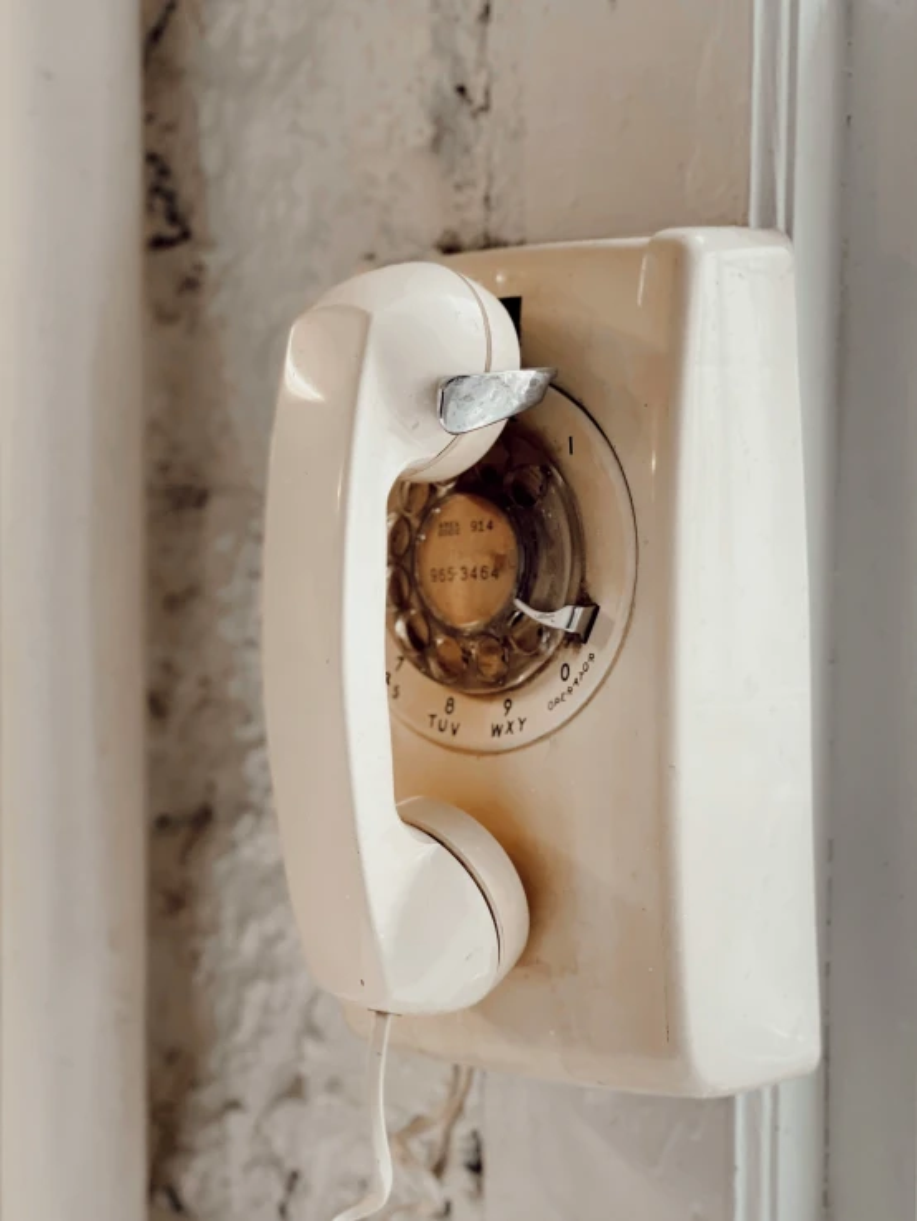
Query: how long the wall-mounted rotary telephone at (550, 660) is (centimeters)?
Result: 21.3 centimeters.
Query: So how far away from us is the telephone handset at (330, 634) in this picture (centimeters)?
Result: 51.7 centimeters.
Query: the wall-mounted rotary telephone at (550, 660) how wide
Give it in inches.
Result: 5.5 inches.
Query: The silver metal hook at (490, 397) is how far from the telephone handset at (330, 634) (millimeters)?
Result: 72 millimeters.
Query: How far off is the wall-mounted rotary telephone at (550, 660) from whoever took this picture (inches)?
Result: 21.6 inches.
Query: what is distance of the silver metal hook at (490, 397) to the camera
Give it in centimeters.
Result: 52.0 centimeters.
